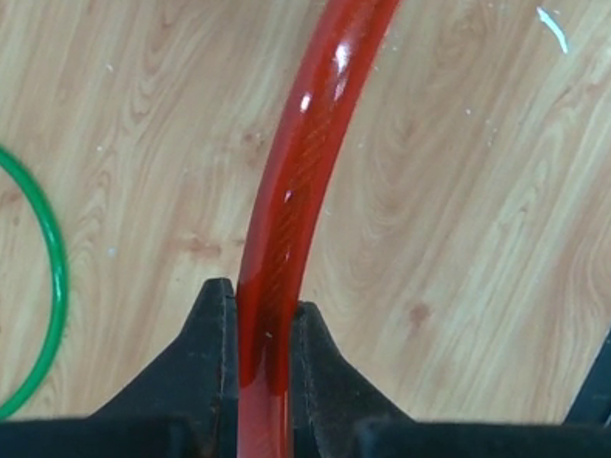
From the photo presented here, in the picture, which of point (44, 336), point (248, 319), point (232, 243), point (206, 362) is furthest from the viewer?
point (44, 336)

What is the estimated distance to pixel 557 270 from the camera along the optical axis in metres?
0.449

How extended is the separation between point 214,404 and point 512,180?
0.399m

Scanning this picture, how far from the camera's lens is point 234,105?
1.628ft

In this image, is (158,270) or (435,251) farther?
(158,270)

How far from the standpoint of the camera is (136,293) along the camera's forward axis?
1.745 ft

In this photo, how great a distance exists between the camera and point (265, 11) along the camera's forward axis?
0.484 m

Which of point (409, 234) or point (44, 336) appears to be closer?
point (409, 234)

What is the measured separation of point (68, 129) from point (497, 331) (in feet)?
1.195

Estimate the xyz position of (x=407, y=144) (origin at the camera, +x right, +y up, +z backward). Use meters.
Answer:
(0.070, 0.058, -0.466)

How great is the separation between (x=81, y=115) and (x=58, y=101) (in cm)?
2.5

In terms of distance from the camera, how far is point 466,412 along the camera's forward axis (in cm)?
47.1

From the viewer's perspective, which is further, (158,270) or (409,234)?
(158,270)

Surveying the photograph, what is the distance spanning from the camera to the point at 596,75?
43.1 cm

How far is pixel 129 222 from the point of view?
1.732ft

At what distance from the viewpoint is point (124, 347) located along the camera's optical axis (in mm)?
539

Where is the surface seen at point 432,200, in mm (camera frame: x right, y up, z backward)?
(87, 20, -465)

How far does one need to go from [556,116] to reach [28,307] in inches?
17.31

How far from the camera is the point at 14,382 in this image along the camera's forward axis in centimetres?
57.1

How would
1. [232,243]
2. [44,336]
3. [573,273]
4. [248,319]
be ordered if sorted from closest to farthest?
1. [248,319]
2. [573,273]
3. [232,243]
4. [44,336]

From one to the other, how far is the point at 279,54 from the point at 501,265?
0.216m

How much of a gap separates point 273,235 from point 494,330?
0.372 m

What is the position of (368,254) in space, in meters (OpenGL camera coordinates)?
(0.044, -0.018, -0.481)
